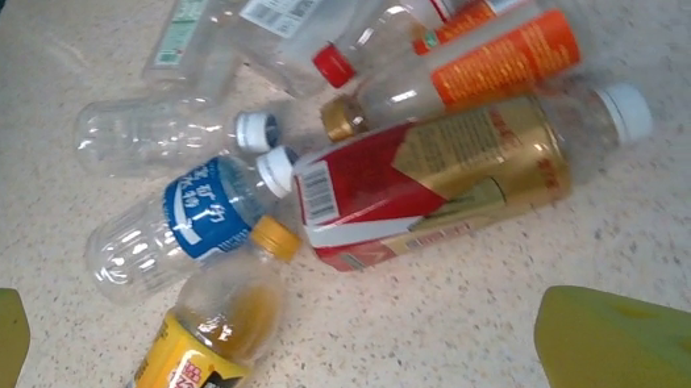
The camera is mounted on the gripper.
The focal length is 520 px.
From fingertips to the white cap at (625, 104), what's the distance? Reply in plain English. The gap between the jaw tips and the white cap at (625, 104) is about 23.4 cm.
how far forward must the claw go to be level with the blue-labelled bottle at (207, 211)
Reply in plain English. The approach depth from the fingertips to the blue-labelled bottle at (207, 211) is about 19.8 cm.
am i left of the blue-labelled bottle at (207, 211)
Return a boolean. False
